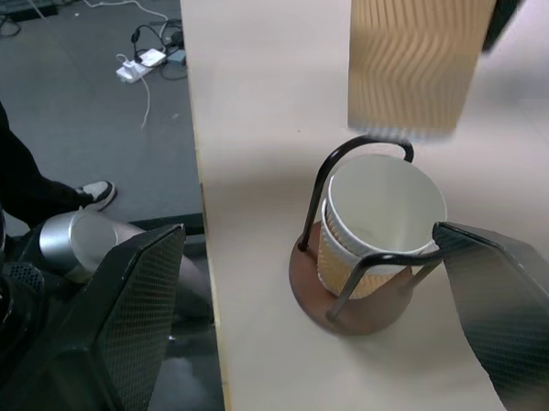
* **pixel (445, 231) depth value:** 10 cm
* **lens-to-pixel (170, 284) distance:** 9 cm
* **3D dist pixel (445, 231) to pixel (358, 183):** 14 cm
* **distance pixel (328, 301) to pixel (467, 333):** 21 cm
